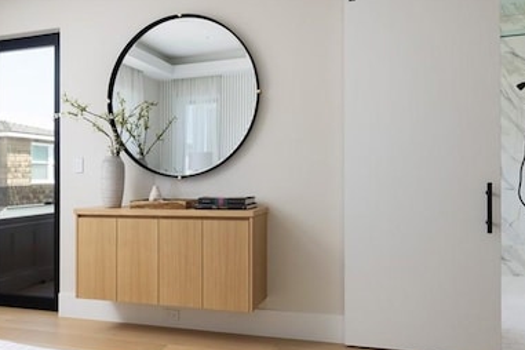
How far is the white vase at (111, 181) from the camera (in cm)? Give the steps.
Endpoints: (113, 154), (113, 208)
True size: about 37.7 cm
Size in pixels = 208 - 154 = 54 px
Focal length: about 500 px
Depth = focal length * true size / size in pixels = 500 * 37.7 / 54 = 349.1 cm
